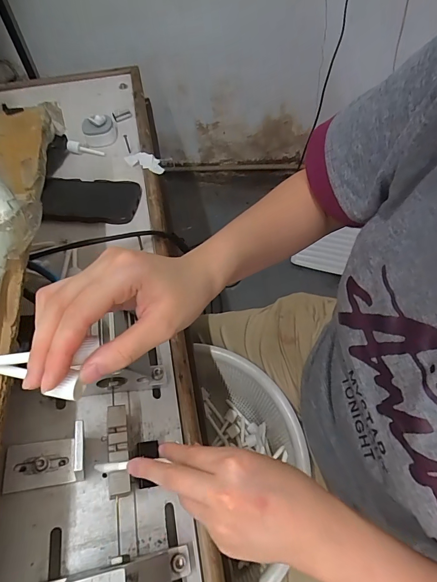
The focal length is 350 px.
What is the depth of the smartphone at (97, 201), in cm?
53.9
